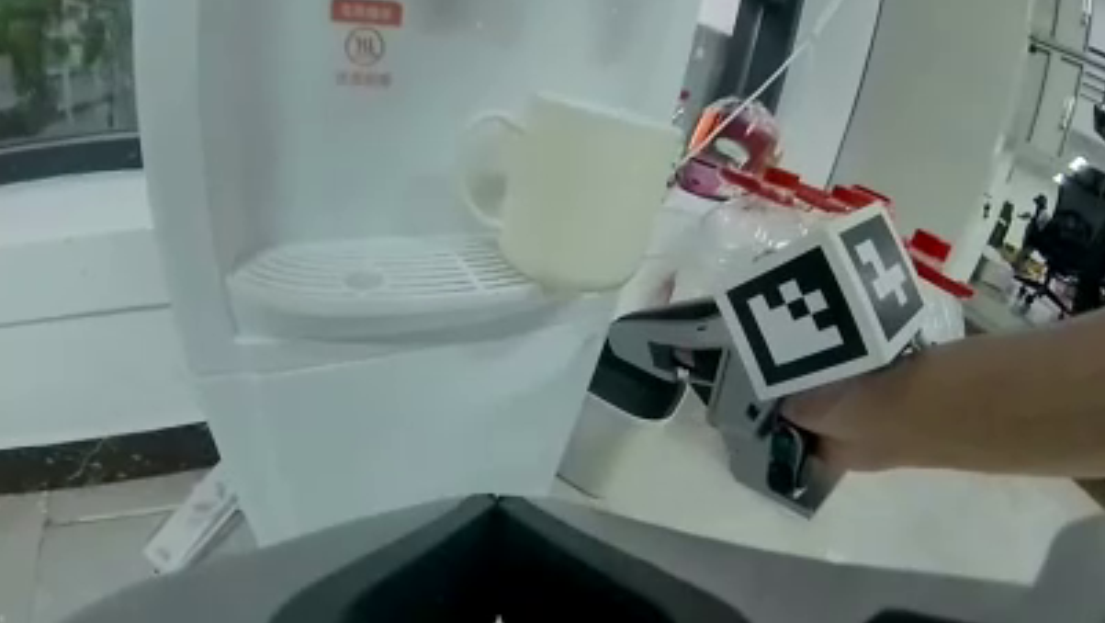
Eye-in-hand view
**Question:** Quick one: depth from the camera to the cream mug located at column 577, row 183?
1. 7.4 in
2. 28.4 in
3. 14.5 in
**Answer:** 1

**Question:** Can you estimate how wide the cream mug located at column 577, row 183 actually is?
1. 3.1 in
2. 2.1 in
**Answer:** 1

